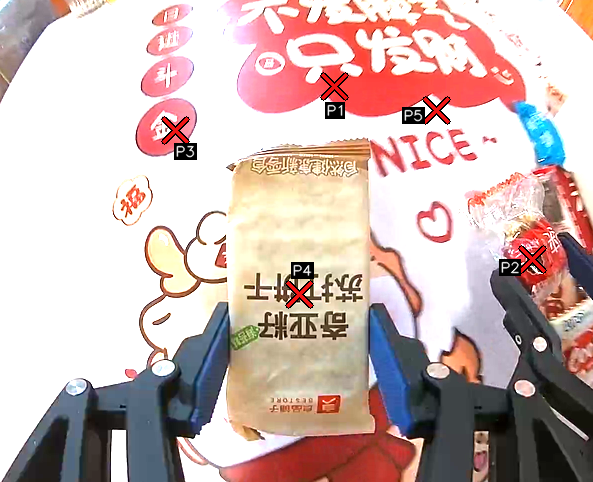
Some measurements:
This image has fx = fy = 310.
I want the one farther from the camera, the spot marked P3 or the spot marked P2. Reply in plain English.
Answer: Between the spot marked P2 and the spot marked P3, the one that lies farther from the camera is the spot marked P3.
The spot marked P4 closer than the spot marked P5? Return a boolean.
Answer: true
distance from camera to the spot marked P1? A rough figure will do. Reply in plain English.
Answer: The distance from the camera to the spot marked P1 is 23 centimeters.
